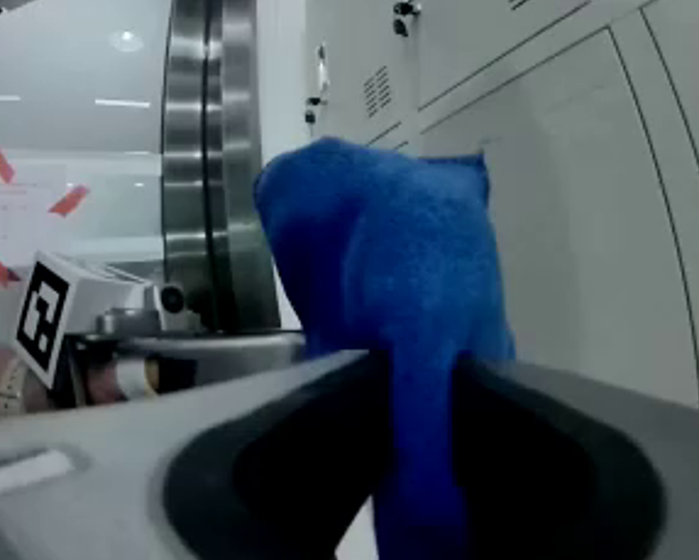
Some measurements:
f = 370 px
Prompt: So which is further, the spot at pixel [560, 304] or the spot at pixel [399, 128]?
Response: The spot at pixel [399, 128]

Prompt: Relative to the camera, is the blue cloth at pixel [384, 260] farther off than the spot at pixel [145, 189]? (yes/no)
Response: No

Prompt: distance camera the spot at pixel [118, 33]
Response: Approx. 76.4 centimetres

